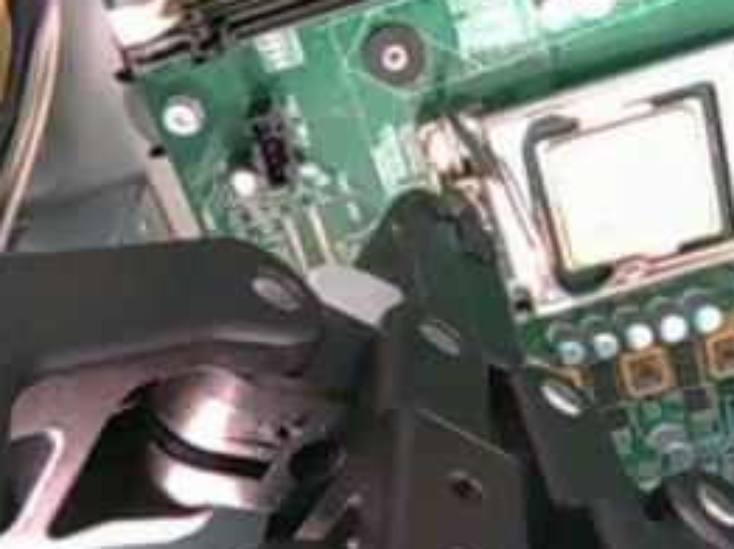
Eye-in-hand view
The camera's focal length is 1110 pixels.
> What's the distance from my viewpoint to the spot at pixel (259,373), in inches?
In this image, the depth of the spot at pixel (259,373) is roughly 4 in.
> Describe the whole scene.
A dark gripper with metal parts fills the lower left and center of the view, above a green circuit board. A shiny square processor sits in a metal-framed socket at the upper right, with a row of small round capacitors below it. Some cables and grey surfaces are visible along the left edge.
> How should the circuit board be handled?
Touch it gently by its edges and avoid pressing on the small components or scraping them with metal parts.
> I need the depth offset of the cpu seen at (642,191) relative to the spot at pixel (127,345), please. Report lengths in inches.
From the viewpoint, the cpu seen at (642,191) is farther than the spot at pixel (127,345) by approximately 5 in.
> From the camera's viewpoint, is the spot at pixel (242,463) closer in than the spot at pixel (651,329)? (yes/no)
yes
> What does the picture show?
It shows a black and silver gripper over a green computer motherboard with a processor in its socket.
> I'd like the distance from the camera to the spot at pixel (553,376). Report lengths in inches.
The z-distance from the camera to the spot at pixel (553,376) is 5 in.
